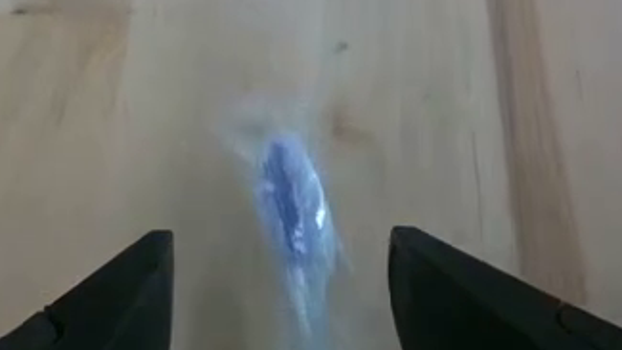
<question>Camera distance of the toothbrush?</question>
<answer>13.4 cm</answer>
